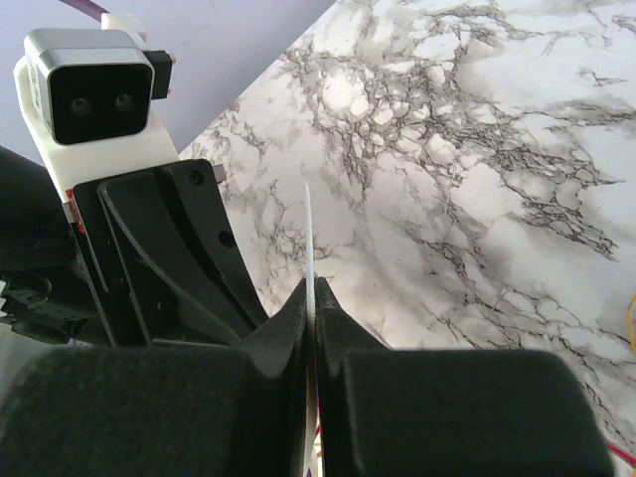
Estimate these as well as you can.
What's the camera depth reading for the spot at (165, 339)?
(a) 18 inches (b) 11 inches (c) 7 inches (d) 4 inches
c
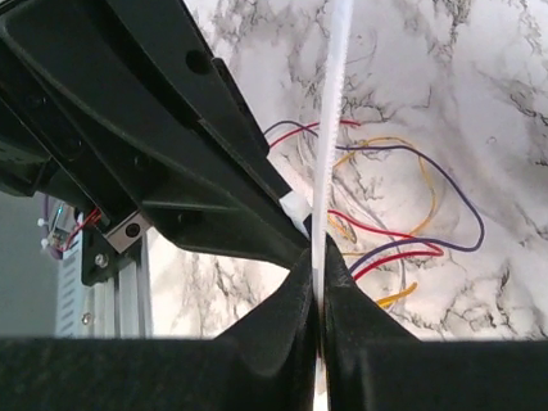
What's the camera depth reading for the spot at (421, 95)?
(a) 23 inches (b) 6 inches (c) 12 inches
c
